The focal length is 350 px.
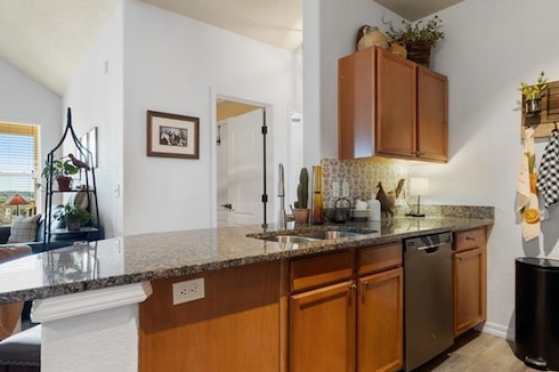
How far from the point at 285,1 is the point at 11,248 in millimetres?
2953

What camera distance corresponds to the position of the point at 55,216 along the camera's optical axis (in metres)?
3.57

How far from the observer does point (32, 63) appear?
5028 mm

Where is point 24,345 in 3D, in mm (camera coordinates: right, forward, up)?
(-966, 1207, -603)

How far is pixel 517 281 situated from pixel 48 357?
2887 mm

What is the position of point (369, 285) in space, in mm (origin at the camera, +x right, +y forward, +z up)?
(471, 1892, -537)

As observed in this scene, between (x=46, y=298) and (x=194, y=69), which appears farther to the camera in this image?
(x=194, y=69)

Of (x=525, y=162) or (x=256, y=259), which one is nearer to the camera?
(x=256, y=259)

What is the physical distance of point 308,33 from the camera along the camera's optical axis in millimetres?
2780

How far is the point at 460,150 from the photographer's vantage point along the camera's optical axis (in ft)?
10.8

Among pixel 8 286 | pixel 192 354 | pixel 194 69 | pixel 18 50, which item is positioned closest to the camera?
pixel 8 286

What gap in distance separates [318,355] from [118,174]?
2323mm

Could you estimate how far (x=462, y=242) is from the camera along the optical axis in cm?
271

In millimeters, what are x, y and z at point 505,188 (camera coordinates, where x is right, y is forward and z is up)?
(1820, 3003, -29)

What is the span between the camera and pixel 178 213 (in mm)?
3197

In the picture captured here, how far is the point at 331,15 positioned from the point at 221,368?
2584mm

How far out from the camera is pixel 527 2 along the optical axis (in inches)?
116

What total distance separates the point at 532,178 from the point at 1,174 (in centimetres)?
694

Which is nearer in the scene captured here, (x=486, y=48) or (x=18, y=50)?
(x=486, y=48)

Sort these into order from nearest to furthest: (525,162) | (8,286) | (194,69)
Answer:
(8,286)
(525,162)
(194,69)

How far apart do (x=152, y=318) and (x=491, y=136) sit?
307 cm

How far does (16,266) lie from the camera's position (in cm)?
104

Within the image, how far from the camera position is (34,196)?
5.62 meters
